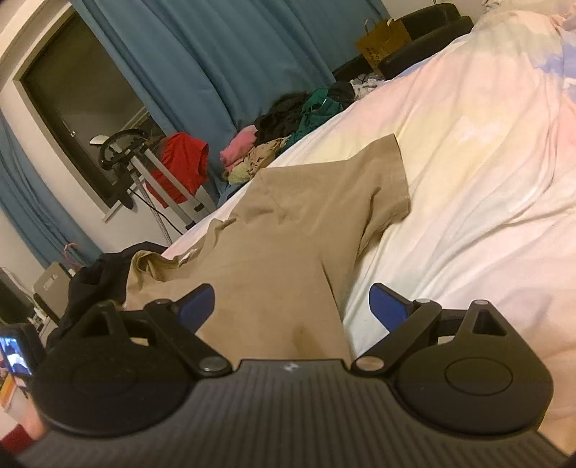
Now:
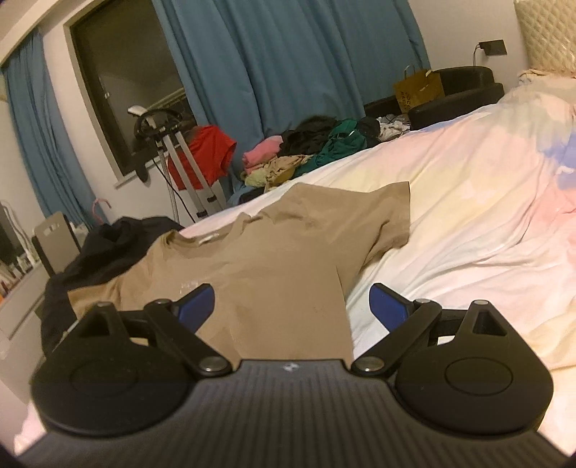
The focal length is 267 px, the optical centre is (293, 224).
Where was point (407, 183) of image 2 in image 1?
[392, 136]
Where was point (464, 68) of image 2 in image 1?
[426, 9]
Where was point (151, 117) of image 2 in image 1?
[114, 143]
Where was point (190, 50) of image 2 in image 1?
[140, 65]
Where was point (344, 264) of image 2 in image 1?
[332, 259]
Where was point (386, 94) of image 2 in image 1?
[352, 54]
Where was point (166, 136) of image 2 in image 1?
[134, 157]
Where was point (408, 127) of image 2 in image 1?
[382, 82]
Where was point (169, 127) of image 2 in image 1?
[135, 147]
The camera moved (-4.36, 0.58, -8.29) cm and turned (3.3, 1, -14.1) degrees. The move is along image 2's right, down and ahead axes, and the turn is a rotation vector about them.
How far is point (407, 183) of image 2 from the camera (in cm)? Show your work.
In image 1: (392, 136)
Lens distortion: too large to triangulate
Depth: about 41.9 cm
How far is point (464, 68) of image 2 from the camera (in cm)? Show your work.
In image 1: (426, 9)
Lens distortion: too large to triangulate
Depth: about 109.4 cm
